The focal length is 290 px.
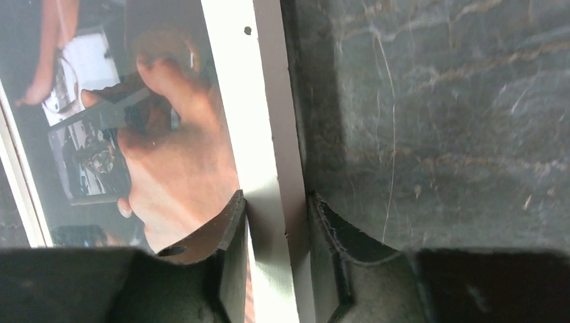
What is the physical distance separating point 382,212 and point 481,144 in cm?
5.1

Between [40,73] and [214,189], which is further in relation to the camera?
[40,73]

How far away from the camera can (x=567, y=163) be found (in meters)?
0.104

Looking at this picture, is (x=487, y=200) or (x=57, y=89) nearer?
(x=487, y=200)

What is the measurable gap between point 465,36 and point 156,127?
17.9 centimetres

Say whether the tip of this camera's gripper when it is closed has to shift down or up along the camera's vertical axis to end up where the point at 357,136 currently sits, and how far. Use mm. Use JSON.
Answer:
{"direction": "up", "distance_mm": 29}

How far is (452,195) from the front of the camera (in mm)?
124

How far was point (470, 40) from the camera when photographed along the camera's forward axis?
109 millimetres

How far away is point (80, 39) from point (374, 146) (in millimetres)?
225

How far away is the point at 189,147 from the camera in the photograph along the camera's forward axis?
185mm

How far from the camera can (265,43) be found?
118mm

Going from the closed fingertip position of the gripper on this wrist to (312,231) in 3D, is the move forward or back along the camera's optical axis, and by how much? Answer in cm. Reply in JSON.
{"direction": "back", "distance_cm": 3.5}

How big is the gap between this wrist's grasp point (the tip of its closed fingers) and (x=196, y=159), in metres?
0.067

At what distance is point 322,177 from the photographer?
0.152 metres

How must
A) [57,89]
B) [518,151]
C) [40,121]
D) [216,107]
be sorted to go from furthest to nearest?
[40,121] > [57,89] > [216,107] > [518,151]

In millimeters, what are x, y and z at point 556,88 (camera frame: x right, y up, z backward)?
(95, 26, -101)

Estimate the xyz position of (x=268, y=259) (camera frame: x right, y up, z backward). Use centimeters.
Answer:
(-0.7, -4.3, -12.9)

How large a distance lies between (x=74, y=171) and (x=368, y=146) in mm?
266

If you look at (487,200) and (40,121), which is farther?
(40,121)

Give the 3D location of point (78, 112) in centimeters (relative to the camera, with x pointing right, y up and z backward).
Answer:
(-17.0, 4.1, -23.9)

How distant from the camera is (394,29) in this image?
4.72 inches

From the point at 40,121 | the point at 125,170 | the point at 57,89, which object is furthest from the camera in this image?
the point at 40,121

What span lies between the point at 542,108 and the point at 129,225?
27.1 cm

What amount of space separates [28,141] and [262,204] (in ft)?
1.020

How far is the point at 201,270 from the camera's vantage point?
0.048 m

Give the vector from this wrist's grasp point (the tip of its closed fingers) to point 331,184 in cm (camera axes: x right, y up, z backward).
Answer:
(2.6, 0.5, -0.1)

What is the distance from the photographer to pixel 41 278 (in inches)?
1.23
